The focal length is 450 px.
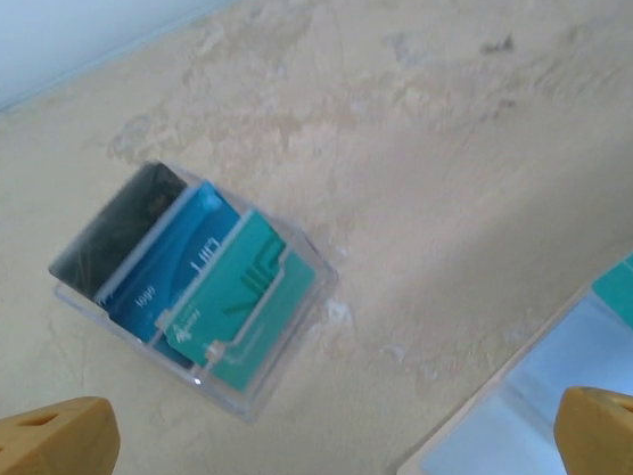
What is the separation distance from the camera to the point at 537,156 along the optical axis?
0.316 m

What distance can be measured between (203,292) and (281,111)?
21.0 centimetres

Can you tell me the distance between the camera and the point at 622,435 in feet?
0.236

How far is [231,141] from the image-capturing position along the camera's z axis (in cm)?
38.5

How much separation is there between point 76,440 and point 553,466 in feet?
0.704

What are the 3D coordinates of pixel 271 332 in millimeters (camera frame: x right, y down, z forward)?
(-27, 56, 264)

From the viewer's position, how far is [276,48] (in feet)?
1.483

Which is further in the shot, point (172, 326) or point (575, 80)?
point (575, 80)

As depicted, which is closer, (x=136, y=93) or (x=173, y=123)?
(x=173, y=123)

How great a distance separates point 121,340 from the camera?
296 mm

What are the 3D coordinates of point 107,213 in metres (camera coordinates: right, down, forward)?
(-0.120, -0.014, 0.257)

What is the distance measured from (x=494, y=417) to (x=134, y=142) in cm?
36.4

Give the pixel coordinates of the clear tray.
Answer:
[266, 320]

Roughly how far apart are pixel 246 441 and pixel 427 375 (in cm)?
10.8

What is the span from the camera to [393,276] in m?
0.284

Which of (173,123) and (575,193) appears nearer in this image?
(575,193)

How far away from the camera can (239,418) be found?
0.252 metres

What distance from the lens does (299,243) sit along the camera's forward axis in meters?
0.267

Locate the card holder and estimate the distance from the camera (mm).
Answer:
[198, 288], 241 mm
